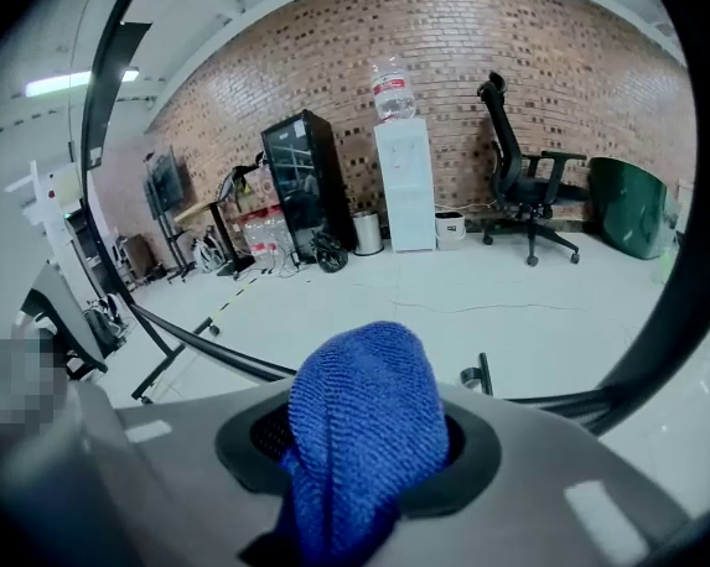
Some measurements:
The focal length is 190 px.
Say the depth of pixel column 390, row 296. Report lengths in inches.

About 31.2 in.

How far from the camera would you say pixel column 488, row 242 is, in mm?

About 998 mm.

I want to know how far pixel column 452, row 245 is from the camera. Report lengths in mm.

About 1013 mm.

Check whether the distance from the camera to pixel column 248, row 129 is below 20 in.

No.

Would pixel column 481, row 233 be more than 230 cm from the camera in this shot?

No.

